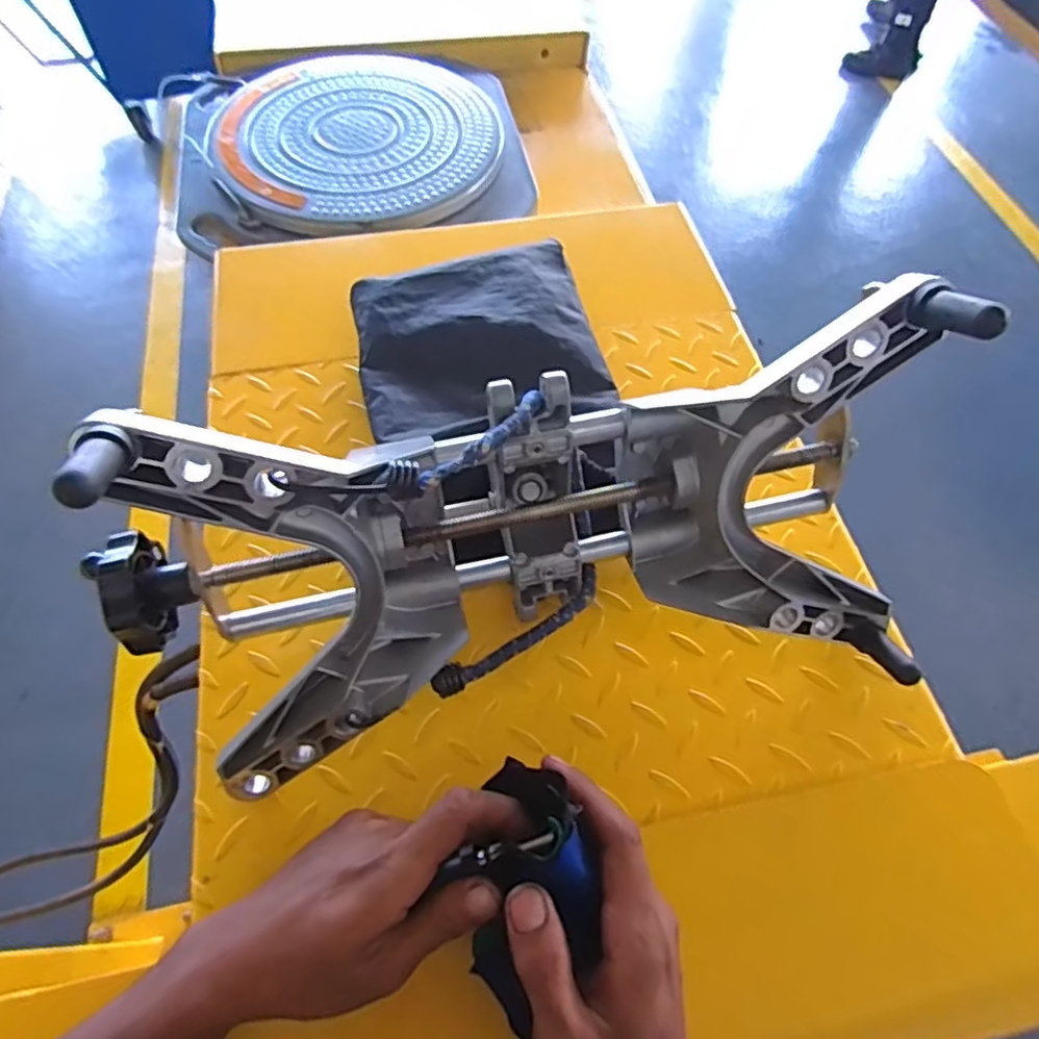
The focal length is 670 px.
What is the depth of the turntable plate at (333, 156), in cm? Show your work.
Opposite edges: (177, 175), (517, 129)
Actual size ≈ 40.8 cm
Apparent size = sqrt((517 - 177)^2 + (175 - 129)^2) = 343 px
Distance from the camera = focal length * actual size / apparent size = 670 * 40.8 / 343 = 79.7 cm
